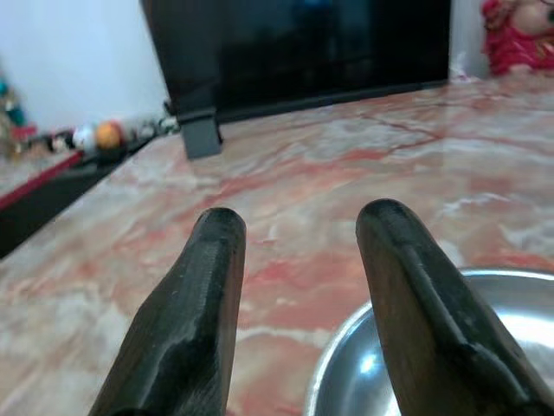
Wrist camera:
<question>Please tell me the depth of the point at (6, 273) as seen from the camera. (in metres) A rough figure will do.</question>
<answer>0.40 m</answer>
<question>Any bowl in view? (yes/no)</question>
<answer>Yes</answer>
